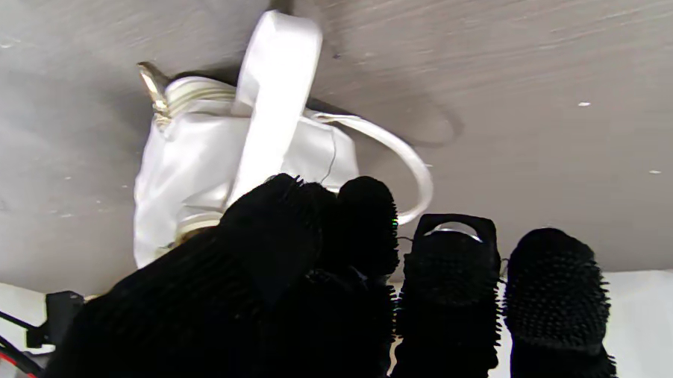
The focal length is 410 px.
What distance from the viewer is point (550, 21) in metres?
0.21

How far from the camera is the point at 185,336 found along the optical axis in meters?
0.07

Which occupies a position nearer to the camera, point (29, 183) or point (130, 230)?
point (29, 183)

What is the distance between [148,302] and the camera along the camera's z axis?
0.07 meters

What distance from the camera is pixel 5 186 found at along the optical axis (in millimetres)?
454

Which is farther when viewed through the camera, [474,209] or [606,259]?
[606,259]

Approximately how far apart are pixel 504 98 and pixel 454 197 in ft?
0.48

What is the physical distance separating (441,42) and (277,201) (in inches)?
6.69

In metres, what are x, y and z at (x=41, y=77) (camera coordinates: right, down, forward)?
(-0.203, -0.077, 0.282)

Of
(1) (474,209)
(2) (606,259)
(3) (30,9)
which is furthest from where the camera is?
(2) (606,259)

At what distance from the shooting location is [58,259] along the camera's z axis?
2.400ft

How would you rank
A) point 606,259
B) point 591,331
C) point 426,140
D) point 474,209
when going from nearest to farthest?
point 591,331 < point 426,140 < point 474,209 < point 606,259

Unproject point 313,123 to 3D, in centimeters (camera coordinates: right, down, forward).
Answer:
(-1.6, -4.4, 28.1)

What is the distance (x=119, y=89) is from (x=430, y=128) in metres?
0.22

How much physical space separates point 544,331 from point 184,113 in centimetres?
24.4

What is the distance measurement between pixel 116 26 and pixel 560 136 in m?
0.30

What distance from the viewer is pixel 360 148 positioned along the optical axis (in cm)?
33.1

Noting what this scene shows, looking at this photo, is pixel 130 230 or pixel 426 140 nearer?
pixel 426 140

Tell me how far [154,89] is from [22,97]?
0.12 meters

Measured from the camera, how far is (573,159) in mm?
320

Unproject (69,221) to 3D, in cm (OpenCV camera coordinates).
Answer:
(-35.7, 4.3, 54.2)

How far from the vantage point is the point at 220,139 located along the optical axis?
25.6 centimetres

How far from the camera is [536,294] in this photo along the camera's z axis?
94 millimetres
